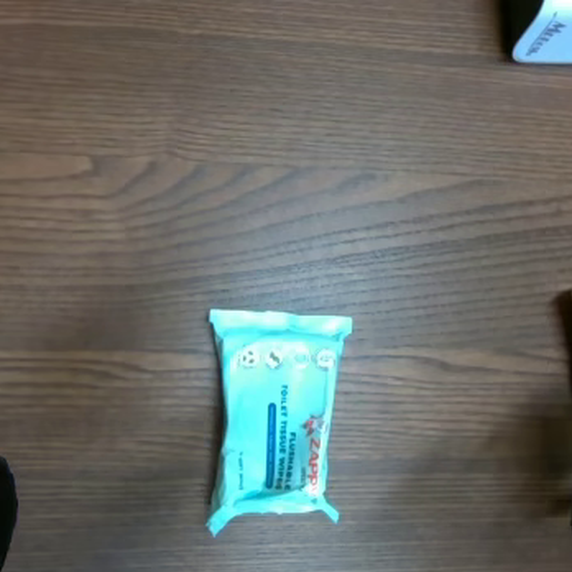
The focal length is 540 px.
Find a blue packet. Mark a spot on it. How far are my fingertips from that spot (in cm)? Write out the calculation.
Where the fingertips would meet: pixel (280, 486), depth ~ 9.5 cm
Blue packet: pixel (276, 345), depth ~ 32.0 cm
Ahead = object depth - fingertip depth = 32.0 - 9.5 = 22.5 cm
Right of the fingertips ~ -0.5 cm
Down from the fingertips ~ -0.5 cm
Distance = sqrt(ahead**2 + right**2 + down**2) = sqrt(22.5**2 + (-0.5)**2 + (-0.5)**2) = 22.5 cm
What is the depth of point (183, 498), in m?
0.328
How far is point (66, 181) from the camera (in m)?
0.334
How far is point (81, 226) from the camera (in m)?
0.333
